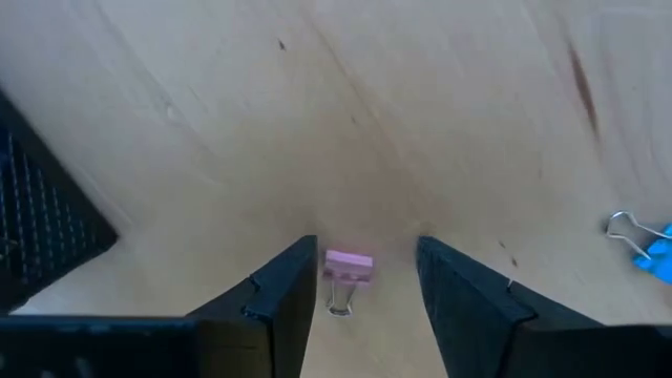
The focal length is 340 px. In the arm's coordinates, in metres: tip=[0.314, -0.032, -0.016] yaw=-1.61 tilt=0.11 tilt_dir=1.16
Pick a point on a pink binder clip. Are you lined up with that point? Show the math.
Pink binder clip: at (344, 270)
Spot straight below the gripper: (370, 251)
Gap right in the picture ≈ -0.008 m
Gap up in the picture ≈ -0.005 m
Picture right, in the arm's axes = (cos(yaw), sin(yaw)) = (cos(-1.61), sin(-1.61)) = (-0.039, -0.999)
Picture up, in the arm's axes = (-sin(yaw), cos(yaw)) = (0.999, -0.039)
Move = gap right · picture right + gap up · picture up = -0.008 · (-0.039, -0.999) + (-0.005) · (0.999, -0.039) = (-0.005, 0.008) m
Goal = tip + move = (0.314, -0.032) + (-0.005, 0.008) = (0.309, -0.024) m
Length of the move = √((-0.005)² + 0.008²) = 0.009 m
Lined up (within 0.02 m)? 0.009 < 0.02, so yes
